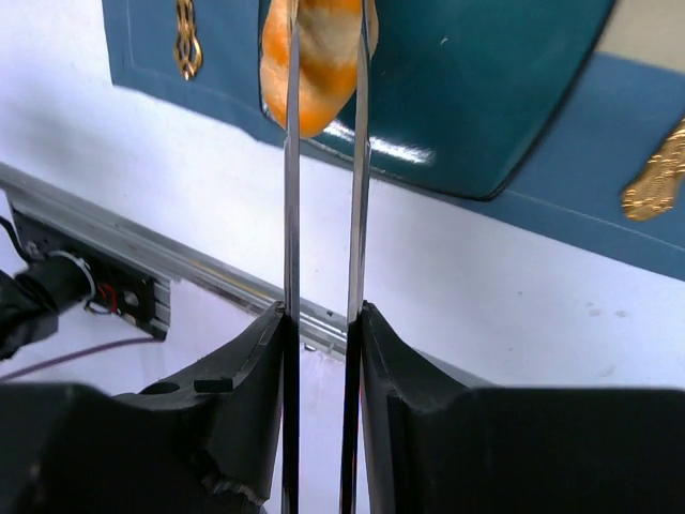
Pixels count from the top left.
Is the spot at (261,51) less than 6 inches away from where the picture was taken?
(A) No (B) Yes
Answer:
A
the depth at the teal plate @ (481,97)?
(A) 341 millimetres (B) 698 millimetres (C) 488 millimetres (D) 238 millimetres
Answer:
D
